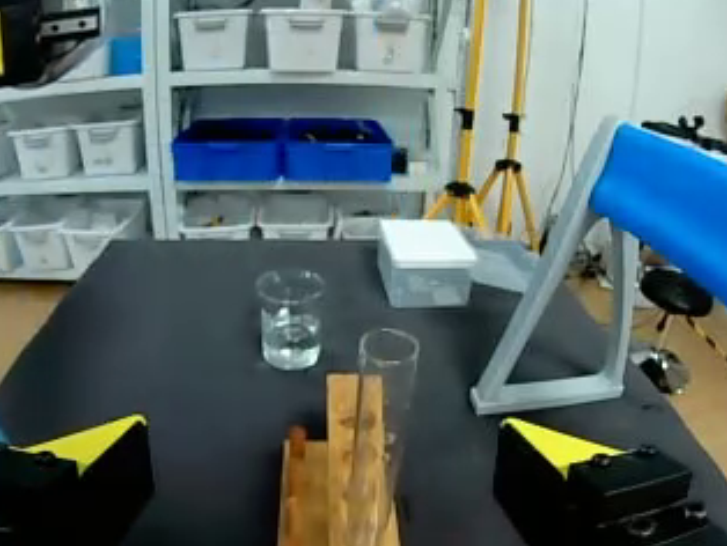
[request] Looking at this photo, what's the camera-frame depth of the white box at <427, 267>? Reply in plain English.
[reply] Relative to the camera, the white box at <427, 267> sits at a depth of 0.575m.
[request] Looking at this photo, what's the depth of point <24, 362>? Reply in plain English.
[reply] Relative to the camera, point <24, 362> sits at a depth of 0.427m.
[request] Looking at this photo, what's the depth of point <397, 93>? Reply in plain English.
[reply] Relative to the camera, point <397, 93> sits at a depth of 2.274m.
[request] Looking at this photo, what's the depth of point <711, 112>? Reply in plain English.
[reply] Relative to the camera, point <711, 112> sits at a depth of 2.454m.
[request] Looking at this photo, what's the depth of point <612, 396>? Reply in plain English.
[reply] Relative to the camera, point <612, 396> sits at a depth of 0.445m.
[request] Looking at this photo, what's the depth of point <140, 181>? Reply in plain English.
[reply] Relative to the camera, point <140, 181> sits at a depth of 1.838m.
